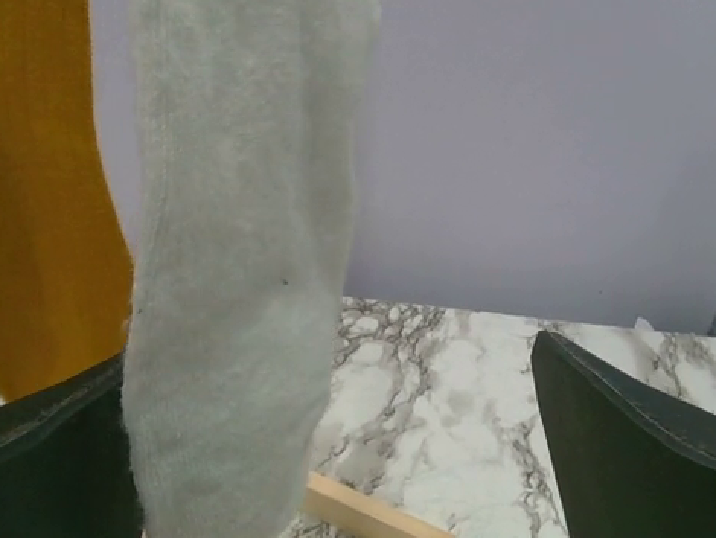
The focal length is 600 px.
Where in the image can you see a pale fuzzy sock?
(250,203)

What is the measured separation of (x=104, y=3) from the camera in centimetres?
53.4

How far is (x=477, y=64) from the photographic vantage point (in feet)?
1.69

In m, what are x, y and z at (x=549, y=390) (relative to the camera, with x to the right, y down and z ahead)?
(0.045, 0.028, 0.137)

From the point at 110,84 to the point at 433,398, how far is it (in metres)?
0.41

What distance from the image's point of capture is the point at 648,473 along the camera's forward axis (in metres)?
0.09

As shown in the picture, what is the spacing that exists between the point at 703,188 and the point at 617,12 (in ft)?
0.60

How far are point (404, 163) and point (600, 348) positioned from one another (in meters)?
0.25

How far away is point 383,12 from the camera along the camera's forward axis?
1.654 feet

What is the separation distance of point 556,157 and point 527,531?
0.33 metres

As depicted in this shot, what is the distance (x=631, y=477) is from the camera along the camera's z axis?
0.301ft

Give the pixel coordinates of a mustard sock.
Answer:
(6, 127)

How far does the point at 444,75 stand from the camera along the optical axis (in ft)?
1.71

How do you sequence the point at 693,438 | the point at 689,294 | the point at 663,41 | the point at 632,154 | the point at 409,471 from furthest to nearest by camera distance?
1. the point at 689,294
2. the point at 632,154
3. the point at 663,41
4. the point at 409,471
5. the point at 693,438

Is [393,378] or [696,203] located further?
[696,203]

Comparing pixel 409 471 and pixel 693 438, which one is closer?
pixel 693 438

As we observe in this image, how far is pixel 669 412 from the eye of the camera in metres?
0.09

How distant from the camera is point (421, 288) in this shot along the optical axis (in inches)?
24.62

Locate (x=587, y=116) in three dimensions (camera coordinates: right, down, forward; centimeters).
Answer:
(20.4, -13.6, 52.1)
